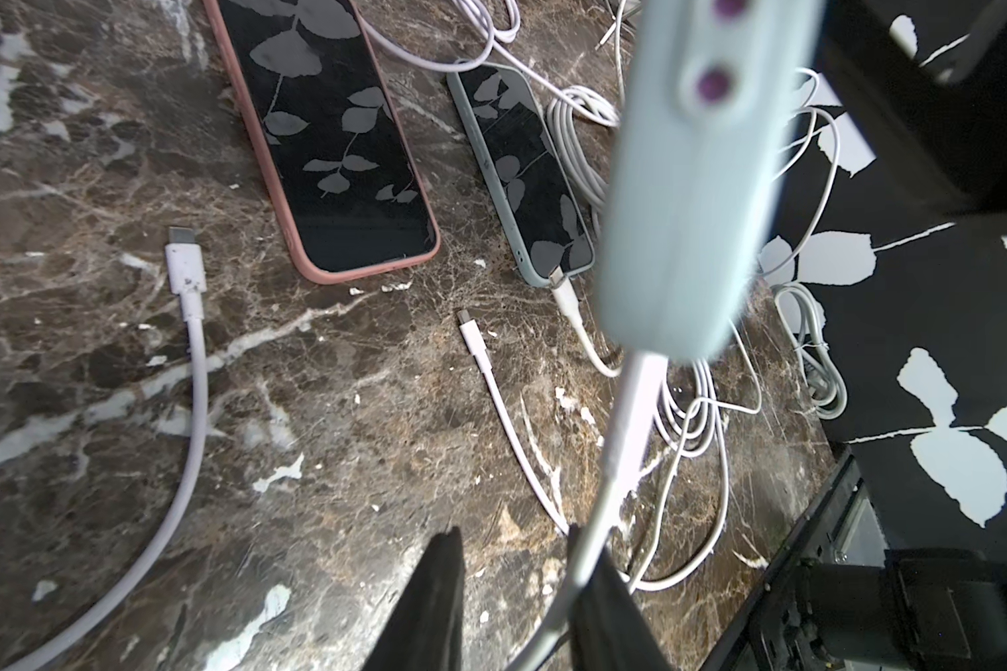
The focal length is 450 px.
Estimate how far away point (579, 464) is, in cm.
26.5
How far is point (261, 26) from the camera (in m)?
0.205
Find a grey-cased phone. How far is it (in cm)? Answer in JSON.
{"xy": [523, 171], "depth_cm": 29.8}
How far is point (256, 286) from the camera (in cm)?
17.7
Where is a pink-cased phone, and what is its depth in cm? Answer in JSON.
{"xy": [322, 122], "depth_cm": 21.0}
